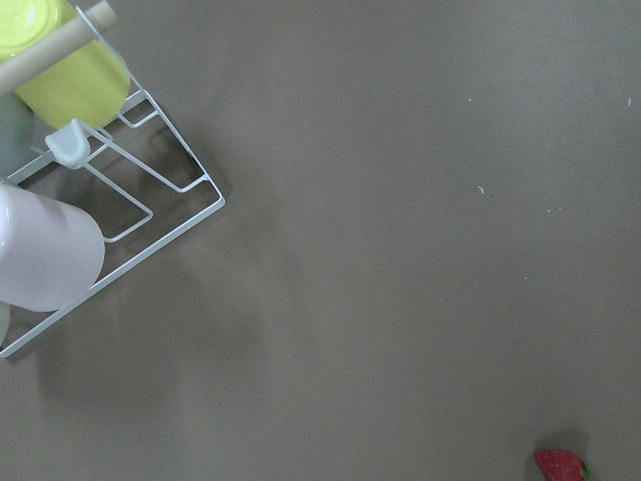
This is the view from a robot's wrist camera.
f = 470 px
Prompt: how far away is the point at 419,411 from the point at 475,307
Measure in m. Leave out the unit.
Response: 0.096

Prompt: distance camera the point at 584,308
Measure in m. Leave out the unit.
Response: 0.385

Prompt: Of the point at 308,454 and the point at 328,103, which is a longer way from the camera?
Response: point at 328,103

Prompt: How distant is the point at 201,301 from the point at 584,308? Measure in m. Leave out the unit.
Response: 0.319

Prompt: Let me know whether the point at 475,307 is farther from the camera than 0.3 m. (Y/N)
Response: Y

